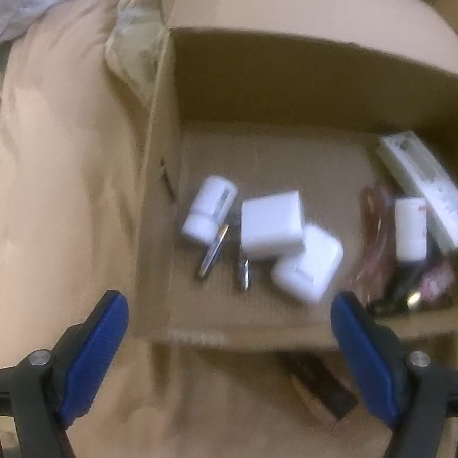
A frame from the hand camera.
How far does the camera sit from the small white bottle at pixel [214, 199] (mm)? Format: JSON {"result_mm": 227}
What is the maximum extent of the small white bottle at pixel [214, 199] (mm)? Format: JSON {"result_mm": 51}
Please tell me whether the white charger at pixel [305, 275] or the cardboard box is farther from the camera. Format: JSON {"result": "white charger"}
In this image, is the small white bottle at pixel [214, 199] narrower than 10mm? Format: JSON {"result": false}
